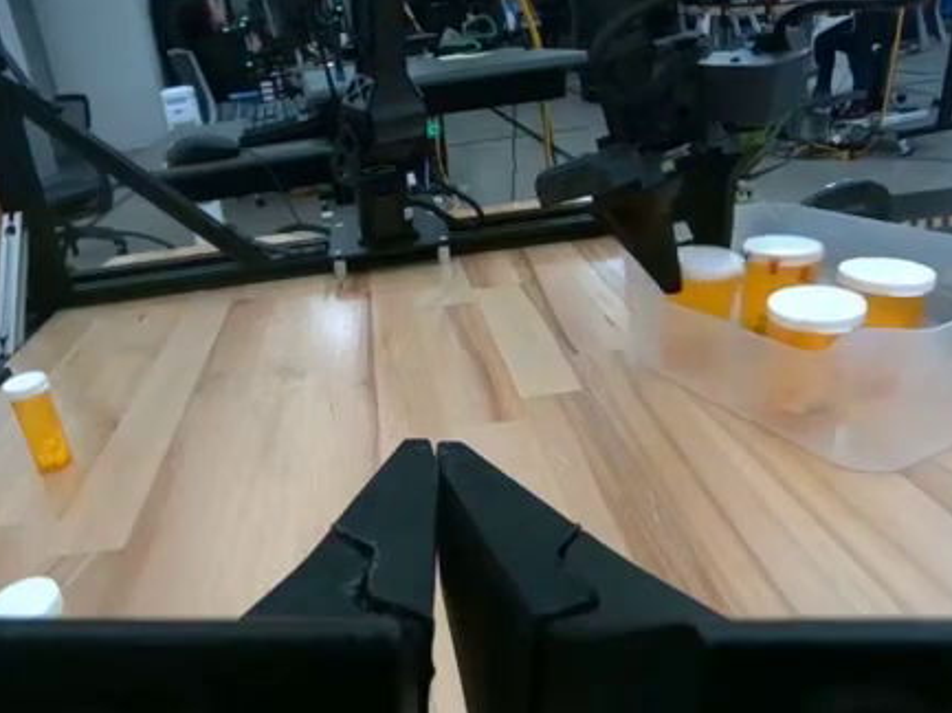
> If a photographer sorted just the round white cap @ (38, 595) and the bottle @ (29, 386) into near and far layers, would the round white cap @ (38, 595) go in the foreground or the background?
the foreground
> Suppose a grasp at the current spot misses the bottle @ (29, 386). Seen from the camera, which side of the bottle @ (29, 386) did the empty grasp land on, left or right?
right
> Is the bottle @ (29, 386) closest to the right or left edge of the photo?
left
> In a 1x2 grid whose cells are indexed by increasing x, which cell contains the round white cap @ (38, 595), column 0 or column 1?
column 0
> If the round white cap @ (38, 595) were pushed sideways toward the image's nearest edge, would it go right or left?
left
